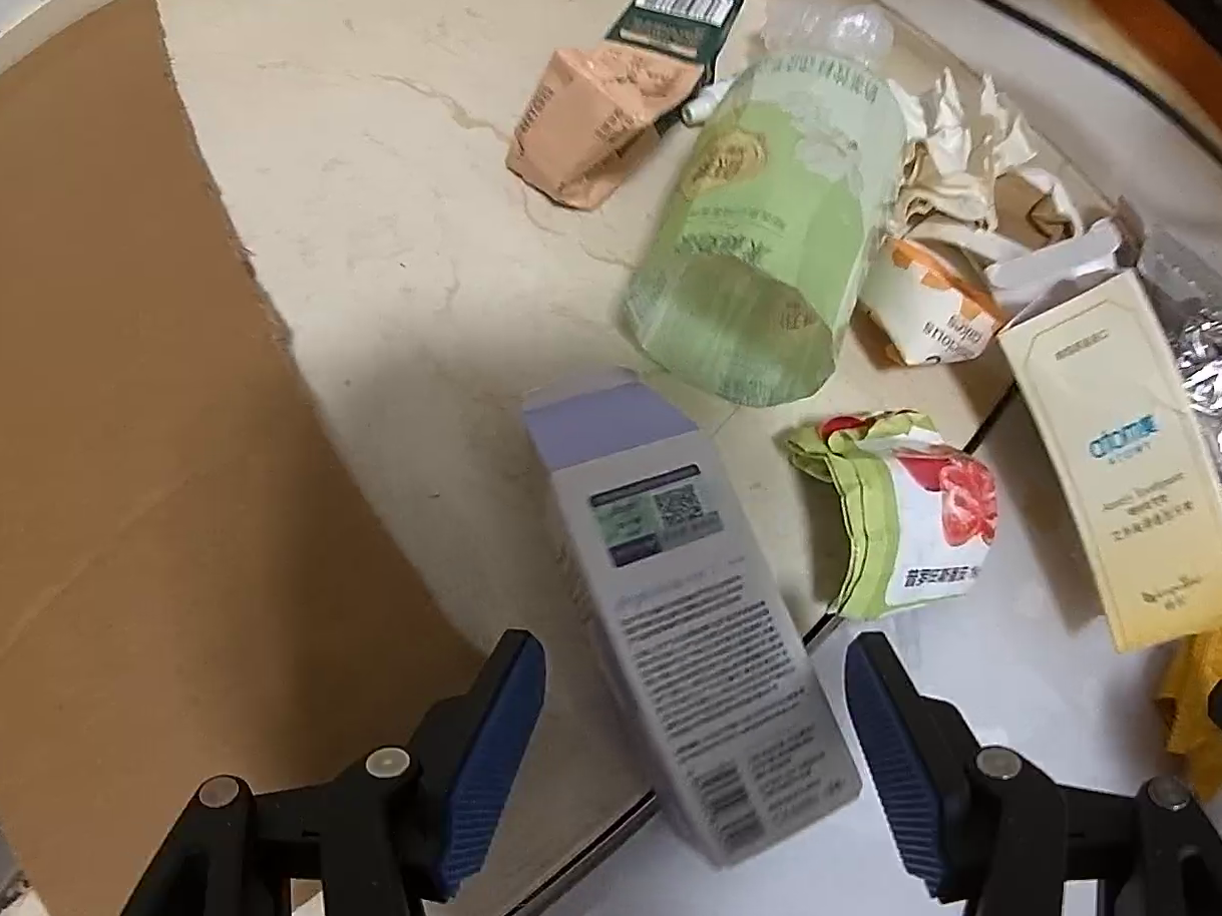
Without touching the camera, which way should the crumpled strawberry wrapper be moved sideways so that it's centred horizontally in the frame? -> left
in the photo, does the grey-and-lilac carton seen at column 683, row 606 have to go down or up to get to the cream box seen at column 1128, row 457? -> up
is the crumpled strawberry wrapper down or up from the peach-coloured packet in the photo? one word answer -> down
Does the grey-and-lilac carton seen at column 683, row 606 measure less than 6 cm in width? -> yes
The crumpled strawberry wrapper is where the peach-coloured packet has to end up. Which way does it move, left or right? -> right
